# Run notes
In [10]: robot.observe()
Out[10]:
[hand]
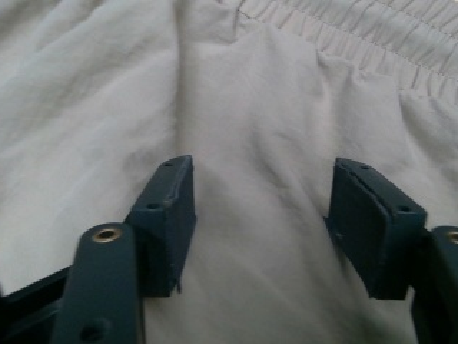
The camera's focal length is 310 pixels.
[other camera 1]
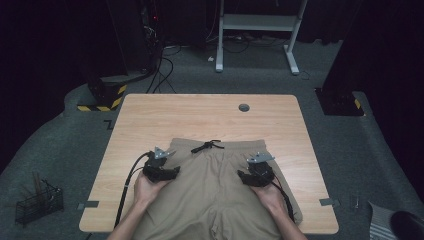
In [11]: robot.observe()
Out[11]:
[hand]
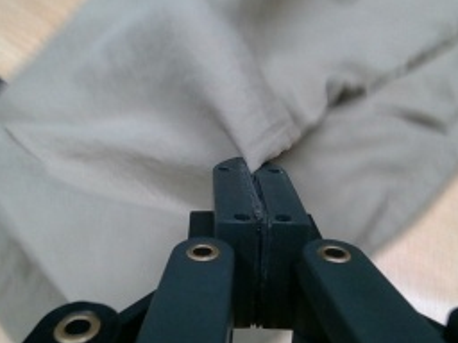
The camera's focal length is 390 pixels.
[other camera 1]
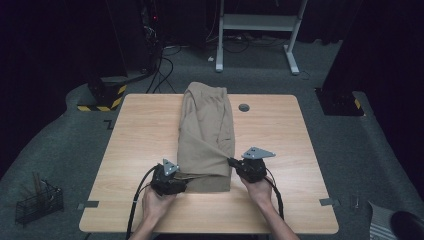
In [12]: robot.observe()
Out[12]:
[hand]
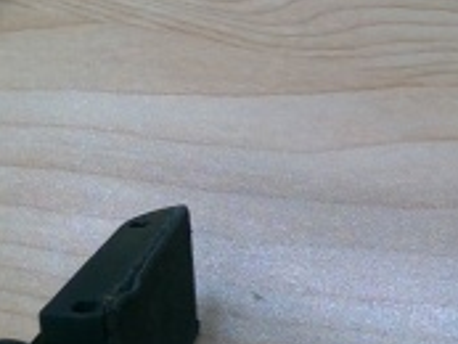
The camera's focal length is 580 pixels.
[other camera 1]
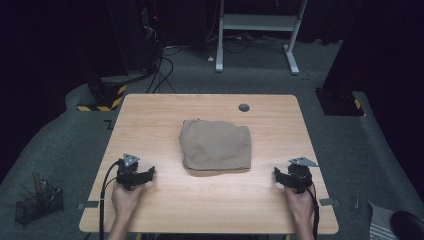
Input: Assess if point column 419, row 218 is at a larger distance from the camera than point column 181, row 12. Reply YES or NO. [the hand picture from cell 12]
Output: NO
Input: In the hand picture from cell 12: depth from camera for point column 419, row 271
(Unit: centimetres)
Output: Depth: 11 cm.
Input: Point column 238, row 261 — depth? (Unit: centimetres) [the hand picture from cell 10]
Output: Maybe 11 cm.
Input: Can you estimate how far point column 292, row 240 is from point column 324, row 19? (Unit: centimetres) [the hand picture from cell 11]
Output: Close to 23 cm.
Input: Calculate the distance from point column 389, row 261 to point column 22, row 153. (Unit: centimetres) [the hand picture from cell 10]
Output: That's roughly 13 cm.
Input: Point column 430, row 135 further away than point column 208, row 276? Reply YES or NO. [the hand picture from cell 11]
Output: YES
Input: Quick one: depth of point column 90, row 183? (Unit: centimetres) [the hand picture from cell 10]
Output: Close to 11 cm.
